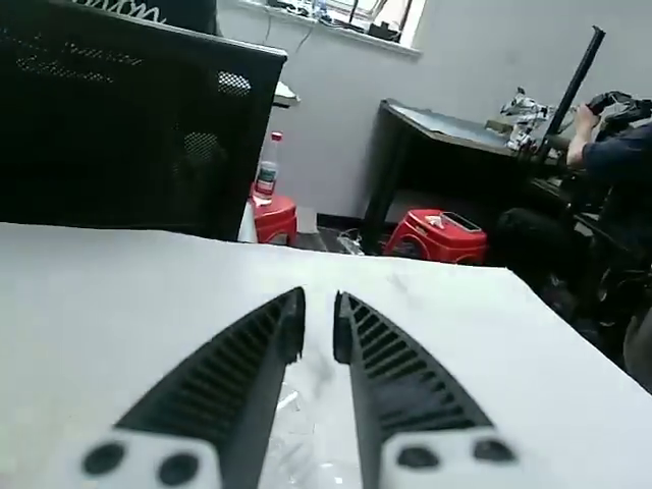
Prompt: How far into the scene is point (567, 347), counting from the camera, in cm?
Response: approximately 47.1 cm

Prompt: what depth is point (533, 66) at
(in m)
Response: approximately 2.113 m

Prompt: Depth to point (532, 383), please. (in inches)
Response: approximately 15.8 in

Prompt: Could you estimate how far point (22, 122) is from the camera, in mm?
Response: approximately 440 mm

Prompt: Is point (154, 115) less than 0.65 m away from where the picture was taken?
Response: yep

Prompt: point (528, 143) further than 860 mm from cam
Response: yep

